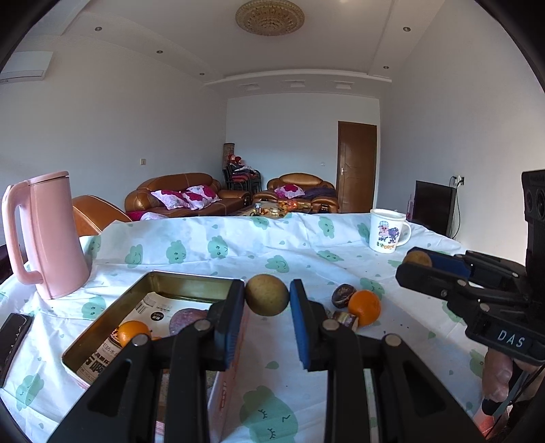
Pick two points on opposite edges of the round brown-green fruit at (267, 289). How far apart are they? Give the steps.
Real size ≈ 2.5 cm
Edges: (267, 274), (267, 316)
Size in the image = 316 - 274 = 42 px
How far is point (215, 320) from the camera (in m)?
0.083
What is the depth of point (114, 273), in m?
0.304
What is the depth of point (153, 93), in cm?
229.9
